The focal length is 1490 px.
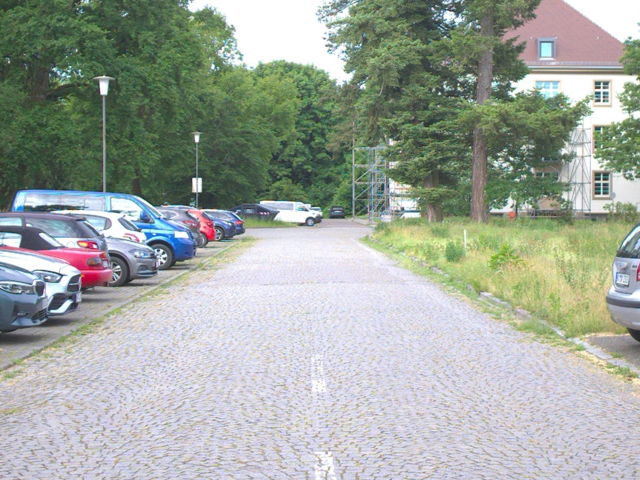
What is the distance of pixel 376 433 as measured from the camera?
1032 cm

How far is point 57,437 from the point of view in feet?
33.9

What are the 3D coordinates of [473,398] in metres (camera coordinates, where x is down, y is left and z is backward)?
(1.28, -1.25, -12.16)

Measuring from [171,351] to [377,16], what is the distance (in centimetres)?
6391

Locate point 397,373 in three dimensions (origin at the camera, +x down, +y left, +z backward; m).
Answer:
(1.24, -0.73, -13.98)

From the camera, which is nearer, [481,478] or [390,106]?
[481,478]

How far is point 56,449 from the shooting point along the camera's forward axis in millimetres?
9720

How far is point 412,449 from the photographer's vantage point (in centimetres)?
957

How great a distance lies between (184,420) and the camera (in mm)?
11054

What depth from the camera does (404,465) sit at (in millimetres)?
8945

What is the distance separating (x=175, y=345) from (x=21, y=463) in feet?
25.3

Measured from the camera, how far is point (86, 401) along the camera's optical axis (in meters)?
12.1

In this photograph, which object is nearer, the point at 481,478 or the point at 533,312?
the point at 481,478

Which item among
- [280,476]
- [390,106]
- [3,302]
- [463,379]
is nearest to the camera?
[280,476]

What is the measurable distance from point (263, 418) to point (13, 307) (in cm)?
660

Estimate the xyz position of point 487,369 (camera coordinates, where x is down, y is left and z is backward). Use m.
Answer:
(1.25, -1.62, -14.49)

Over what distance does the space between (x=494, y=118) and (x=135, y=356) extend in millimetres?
59242

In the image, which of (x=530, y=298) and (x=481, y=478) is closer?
(x=481, y=478)

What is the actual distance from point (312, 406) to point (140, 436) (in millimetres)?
1807

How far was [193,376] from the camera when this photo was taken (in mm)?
13872

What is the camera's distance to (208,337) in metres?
18.0

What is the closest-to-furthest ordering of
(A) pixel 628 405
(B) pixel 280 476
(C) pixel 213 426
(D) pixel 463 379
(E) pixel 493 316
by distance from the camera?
(B) pixel 280 476, (C) pixel 213 426, (A) pixel 628 405, (D) pixel 463 379, (E) pixel 493 316

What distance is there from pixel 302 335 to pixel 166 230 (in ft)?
66.4
